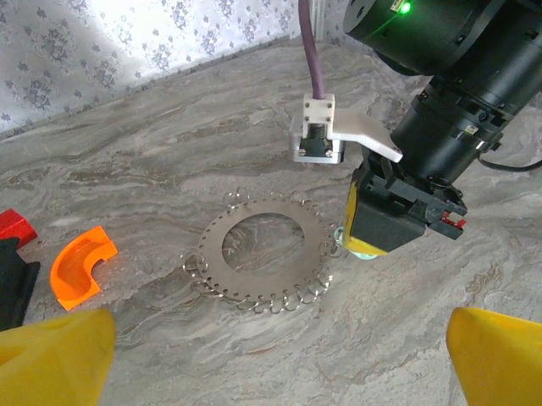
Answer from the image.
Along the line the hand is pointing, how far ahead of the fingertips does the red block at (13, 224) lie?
22.6 cm

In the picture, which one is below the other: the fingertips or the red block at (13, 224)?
the fingertips

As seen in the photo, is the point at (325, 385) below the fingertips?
yes

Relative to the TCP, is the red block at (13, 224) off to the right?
no

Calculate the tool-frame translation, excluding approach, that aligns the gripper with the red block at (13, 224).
left by 27.5 cm and down by 9.5 cm

